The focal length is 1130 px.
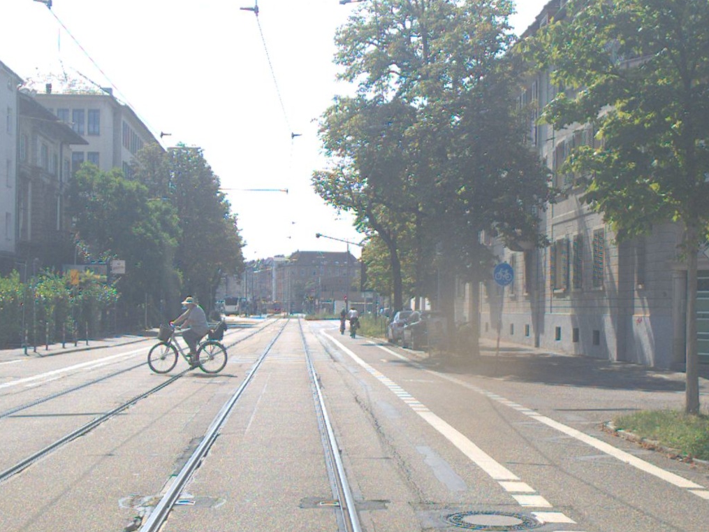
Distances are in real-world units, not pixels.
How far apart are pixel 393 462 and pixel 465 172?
70.6 ft

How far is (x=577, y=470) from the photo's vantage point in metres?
11.2

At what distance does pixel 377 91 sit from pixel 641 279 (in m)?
14.3

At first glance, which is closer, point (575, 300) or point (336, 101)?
point (575, 300)

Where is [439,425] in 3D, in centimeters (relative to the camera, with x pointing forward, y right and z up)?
(1512, 114, -204)

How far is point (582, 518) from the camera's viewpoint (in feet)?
28.0

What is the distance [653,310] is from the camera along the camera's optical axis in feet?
101

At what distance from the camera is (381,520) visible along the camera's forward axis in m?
8.36

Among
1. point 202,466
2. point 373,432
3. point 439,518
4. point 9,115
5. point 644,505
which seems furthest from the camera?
point 9,115

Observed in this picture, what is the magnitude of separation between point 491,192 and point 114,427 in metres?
20.6

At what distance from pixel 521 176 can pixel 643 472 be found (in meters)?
21.9

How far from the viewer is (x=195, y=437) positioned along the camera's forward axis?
13300 mm

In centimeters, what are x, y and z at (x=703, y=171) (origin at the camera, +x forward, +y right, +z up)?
(1566, 481, 123)

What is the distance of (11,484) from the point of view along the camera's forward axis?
9.68 metres

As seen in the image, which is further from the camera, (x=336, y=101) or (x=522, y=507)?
(x=336, y=101)

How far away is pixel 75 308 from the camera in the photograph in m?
55.1

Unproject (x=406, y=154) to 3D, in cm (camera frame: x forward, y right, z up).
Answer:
(4079, 188, 383)

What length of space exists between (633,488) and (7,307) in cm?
3358

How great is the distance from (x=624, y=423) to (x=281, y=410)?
5.02 meters

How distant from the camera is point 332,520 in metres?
8.24

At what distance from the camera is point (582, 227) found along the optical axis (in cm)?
3734

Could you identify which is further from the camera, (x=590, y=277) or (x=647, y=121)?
(x=590, y=277)

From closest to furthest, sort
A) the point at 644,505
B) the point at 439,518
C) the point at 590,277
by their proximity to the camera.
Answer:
1. the point at 439,518
2. the point at 644,505
3. the point at 590,277
